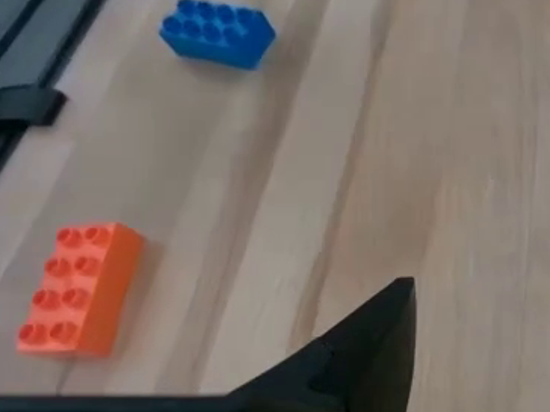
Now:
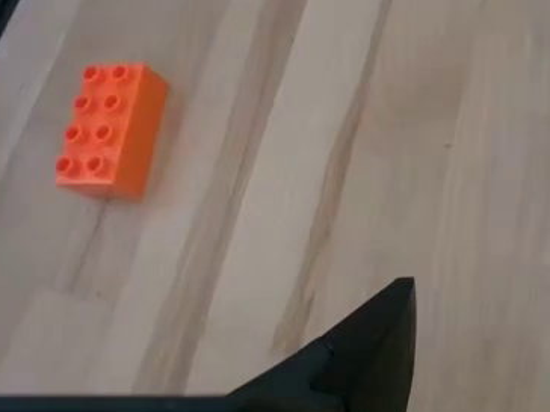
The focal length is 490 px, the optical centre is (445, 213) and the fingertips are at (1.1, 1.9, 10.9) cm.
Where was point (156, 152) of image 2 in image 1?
[126, 309]
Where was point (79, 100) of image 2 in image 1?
[49, 263]
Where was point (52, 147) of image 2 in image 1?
[18, 313]
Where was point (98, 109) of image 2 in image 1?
[68, 271]
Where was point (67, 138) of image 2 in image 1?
[33, 303]
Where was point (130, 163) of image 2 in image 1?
[97, 323]
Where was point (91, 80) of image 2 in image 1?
[63, 242]
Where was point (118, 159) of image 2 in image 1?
[84, 320]
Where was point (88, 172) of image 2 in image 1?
[51, 338]
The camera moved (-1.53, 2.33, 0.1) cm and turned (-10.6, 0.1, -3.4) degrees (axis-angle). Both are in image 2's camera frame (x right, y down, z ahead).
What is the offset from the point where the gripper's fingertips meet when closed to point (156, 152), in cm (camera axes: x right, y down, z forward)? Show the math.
In image 1: (126, 309)
Lens distortion: small
With the camera's turn undone = (126, 309) rotated by (10.6, -0.1, 3.4) degrees = (127, 199)
Parallax in y = 199 - 152 = 47 px
Pixels from centre = 199 - 213 = -14 px
Depth = (focal length · move down - pixels from centre · move ahead) / parallax = (490 · 2.33 - (-14) · 0.1) / 47 = (1141.7 - (-1.4)) / 47 = 1143.1 / 47 = 24.3 cm
Right of the camera ≈ -14.5 cm
Down from the camera ≈ -3.0 cm
Offset = (right, down, depth) - fingertips = (-14.5, -3.0, 24.3) - (1.1, 1.9, 10.9) = (-15.6, -4.9, 13.4) cm
Would closing now pinch that exact spot? no
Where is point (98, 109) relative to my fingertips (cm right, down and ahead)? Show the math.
In image 1: (68, 271)
Lens distortion: small
With the camera's turn undone = (68, 271) rotated by (10.6, -0.1, 3.4) degrees = (67, 158)
Parallax in y = 158 - 109 = 49 px
Pixels from centre = 158 - 213 = -55 px
Depth = (focal length · move down - pixels from centre · move ahead) / parallax = (490 · 2.33 - (-55) · 0.1) / 49 = (1141.7 - (-5.5)) / 49 = 1147.2 / 49 = 23.4 cm
Right of the camera ≈ -16.7 cm
Down from the camera ≈ -5.0 cm
Offset = (right, down, depth) - fingertips = (-16.7, -5.0, 23.4) - (1.1, 1.9, 10.9) = (-17.8, -6.9, 12.5) cm
Would closing now pinch that exact spot? no
